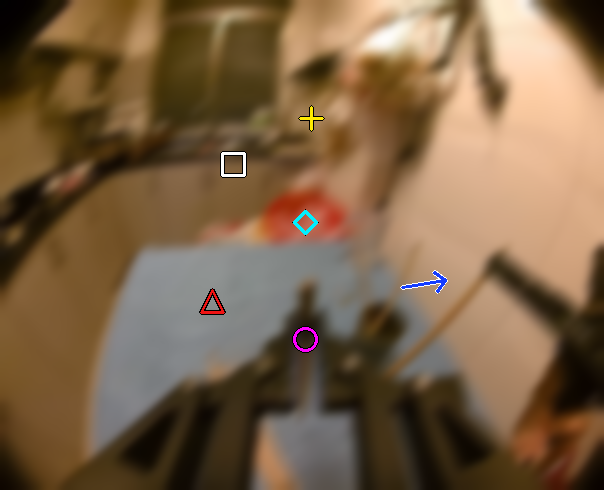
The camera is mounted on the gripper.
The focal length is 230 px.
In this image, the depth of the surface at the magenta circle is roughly 11.2 cm.
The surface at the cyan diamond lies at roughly 84.9 cm from the camera.
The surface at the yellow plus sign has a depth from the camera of 142.5 cm.
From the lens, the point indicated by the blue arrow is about 54.0 cm away.
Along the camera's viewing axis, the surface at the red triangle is 45.0 cm out.
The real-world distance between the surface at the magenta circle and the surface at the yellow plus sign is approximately 167.2 cm.
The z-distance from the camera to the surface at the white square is 133.4 cm.
